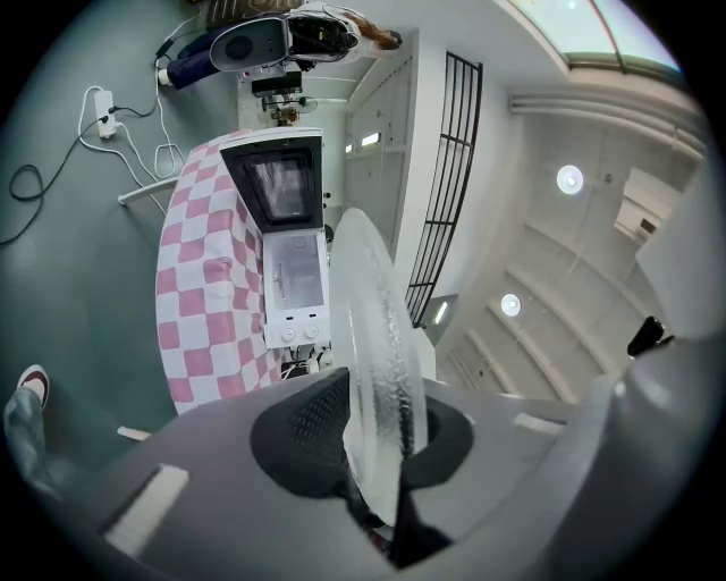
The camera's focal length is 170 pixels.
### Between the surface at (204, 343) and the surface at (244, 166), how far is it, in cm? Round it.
44 cm.

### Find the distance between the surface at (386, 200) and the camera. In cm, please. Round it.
307 cm.

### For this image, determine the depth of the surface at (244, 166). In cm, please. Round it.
32 cm.

